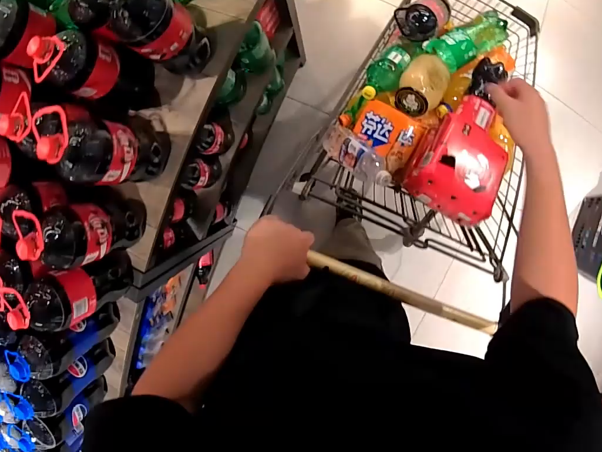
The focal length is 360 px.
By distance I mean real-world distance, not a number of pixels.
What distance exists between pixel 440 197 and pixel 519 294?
0.28 metres

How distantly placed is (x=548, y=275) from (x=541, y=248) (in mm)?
39

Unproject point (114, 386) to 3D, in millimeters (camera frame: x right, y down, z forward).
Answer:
(-480, 410, 774)

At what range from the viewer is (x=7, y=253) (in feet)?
1.68

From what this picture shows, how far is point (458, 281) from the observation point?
147.7 cm

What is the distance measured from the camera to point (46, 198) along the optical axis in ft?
1.71

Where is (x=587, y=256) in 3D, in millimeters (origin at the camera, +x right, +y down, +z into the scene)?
(1263, 152, 1240)

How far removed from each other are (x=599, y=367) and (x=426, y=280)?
1331 mm

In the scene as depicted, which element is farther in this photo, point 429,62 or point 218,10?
point 429,62

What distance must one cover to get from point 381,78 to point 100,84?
0.62 metres

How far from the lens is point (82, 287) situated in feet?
1.81

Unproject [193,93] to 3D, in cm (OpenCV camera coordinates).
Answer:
(-22.0, -26.2, 67.5)

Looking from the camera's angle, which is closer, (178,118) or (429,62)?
(178,118)

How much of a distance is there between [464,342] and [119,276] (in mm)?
678

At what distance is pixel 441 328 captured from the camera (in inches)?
22.80

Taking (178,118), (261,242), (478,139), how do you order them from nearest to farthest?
(261,242) → (478,139) → (178,118)

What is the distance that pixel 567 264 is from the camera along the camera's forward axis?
390mm

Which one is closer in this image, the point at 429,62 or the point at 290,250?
the point at 290,250

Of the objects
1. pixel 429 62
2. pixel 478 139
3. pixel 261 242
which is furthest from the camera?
pixel 429 62

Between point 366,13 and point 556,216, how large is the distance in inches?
53.40

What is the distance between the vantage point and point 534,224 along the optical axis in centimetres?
42.0

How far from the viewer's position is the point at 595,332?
4.826 ft

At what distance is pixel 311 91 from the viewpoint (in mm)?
1479
